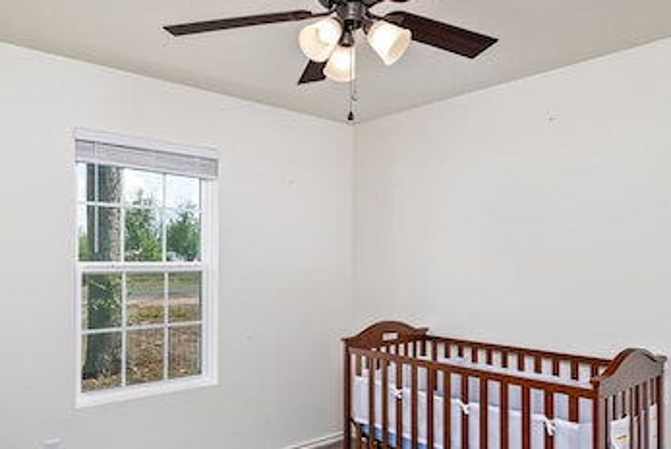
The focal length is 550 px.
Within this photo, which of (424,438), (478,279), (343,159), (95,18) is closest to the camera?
(95,18)

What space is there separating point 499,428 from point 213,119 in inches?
85.7

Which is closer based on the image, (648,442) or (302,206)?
(648,442)

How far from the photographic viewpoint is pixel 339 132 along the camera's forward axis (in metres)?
3.86

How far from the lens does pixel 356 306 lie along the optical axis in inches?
151

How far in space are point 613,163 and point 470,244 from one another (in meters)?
0.83

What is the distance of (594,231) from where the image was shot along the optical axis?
9.06 feet

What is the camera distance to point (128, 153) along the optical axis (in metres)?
2.78

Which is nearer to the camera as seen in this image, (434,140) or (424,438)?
(424,438)

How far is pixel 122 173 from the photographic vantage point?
282cm

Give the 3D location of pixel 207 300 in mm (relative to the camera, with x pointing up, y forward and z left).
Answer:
(-453, 3119, 757)

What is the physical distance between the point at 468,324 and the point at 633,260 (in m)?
0.92

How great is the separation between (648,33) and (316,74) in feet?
4.75

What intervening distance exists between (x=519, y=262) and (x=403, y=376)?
35.1 inches

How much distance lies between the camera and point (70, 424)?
2.49 metres

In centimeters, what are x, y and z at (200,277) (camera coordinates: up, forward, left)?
(-32, 312, 80)

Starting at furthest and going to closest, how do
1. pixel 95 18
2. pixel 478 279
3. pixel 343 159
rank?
pixel 343 159 > pixel 478 279 > pixel 95 18

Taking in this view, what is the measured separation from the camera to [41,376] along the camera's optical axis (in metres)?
2.41

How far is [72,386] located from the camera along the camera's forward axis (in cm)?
251

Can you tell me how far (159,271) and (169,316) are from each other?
262mm

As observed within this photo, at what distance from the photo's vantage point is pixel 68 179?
2.55 metres

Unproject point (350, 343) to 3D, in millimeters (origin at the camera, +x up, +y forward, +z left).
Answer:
(-662, 2996, -73)

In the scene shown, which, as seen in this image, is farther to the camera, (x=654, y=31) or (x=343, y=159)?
(x=343, y=159)
